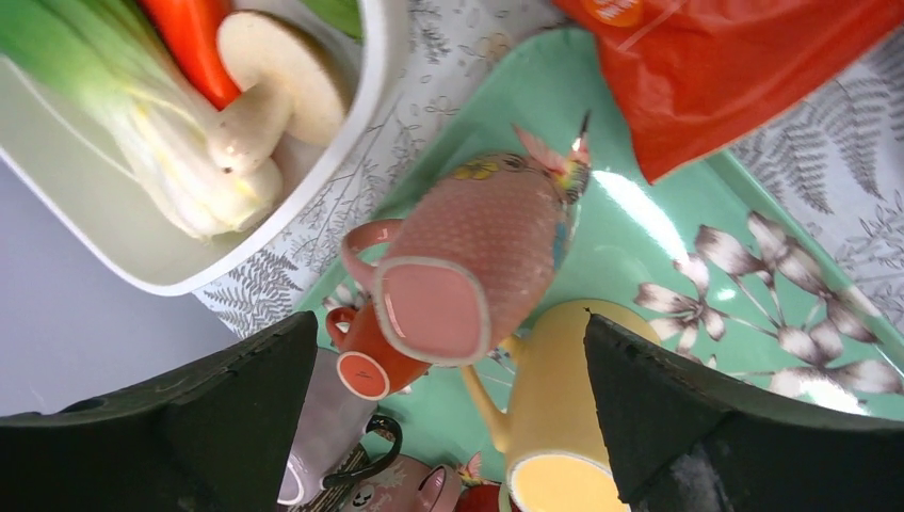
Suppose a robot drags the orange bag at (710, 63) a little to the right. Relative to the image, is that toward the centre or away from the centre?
away from the centre
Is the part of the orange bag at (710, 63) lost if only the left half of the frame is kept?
yes
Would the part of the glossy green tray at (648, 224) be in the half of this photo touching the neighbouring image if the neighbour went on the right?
yes
